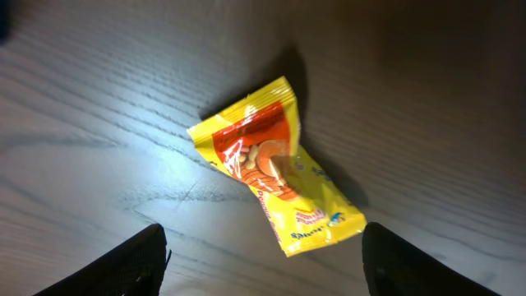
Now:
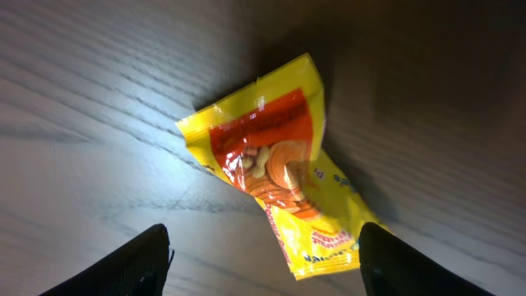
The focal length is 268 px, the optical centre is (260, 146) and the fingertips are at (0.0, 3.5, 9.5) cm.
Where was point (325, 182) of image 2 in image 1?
[305, 173]
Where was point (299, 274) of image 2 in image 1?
[289, 251]
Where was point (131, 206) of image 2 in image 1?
[149, 198]
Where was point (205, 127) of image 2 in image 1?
[209, 132]
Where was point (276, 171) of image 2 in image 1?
[263, 163]
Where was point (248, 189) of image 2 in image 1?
[243, 178]
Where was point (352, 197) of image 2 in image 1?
[327, 184]
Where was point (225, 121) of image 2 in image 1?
[224, 127]
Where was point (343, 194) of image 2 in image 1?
[319, 181]
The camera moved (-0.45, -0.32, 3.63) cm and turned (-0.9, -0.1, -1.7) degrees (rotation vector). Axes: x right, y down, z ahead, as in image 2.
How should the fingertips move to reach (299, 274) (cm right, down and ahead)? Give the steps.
Same point in image 1: (289, 251)
Lens distortion: small
With the camera's turn undone = (289, 251) rotated by (0.9, 0.1, 1.7) degrees = (286, 247)
Parallax in y = 247 - 274 = -27 px
Pixels from centre = 247 - 146 = 101 px
Depth = (focal length · move down - pixels from centre · move ahead) / parallax = (268 · (-0.32) - 101 · 3.63) / (-27) = (-85.76 - 366.63) / (-27) = -452.39 / (-27) = 16.8 cm
Right of the camera = (x - centre x) · depth / focal length = (299 - 260) · 16.8 / 268 = 2.4 cm
Down from the camera = (y - centre y) · depth / focal length = (274 - 146) · 16.8 / 268 = 8.0 cm
Offset = (right, down, depth) - fingertips = (2.4, 8.0, 16.8) - (0.0, 3.5, 9.5) = (2.4, 4.5, 7.3) cm
Between the fingers? no
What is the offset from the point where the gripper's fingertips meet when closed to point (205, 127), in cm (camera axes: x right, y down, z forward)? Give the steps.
Same point in image 1: (209, 132)
Lens distortion: small
With the camera's turn undone = (209, 132) rotated by (0.9, 0.1, 1.7) degrees = (210, 126)
Parallax in x = 210 - 205 = 5 px, too small to triangulate
Depth by eye ≈ 11.7 cm
Right of the camera = (x - centre x) · depth / focal length = (205 - 260) · 11.7 / 268 = -2.4 cm
Down from the camera = (y - centre y) · depth / focal length = (127 - 146) · 11.7 / 268 = -0.8 cm
Offset = (right, down, depth) - fingertips = (-2.4, -0.8, 11.7) - (0.0, 3.5, 9.5) = (-2.4, -4.3, 2.2) cm
Between the fingers? no
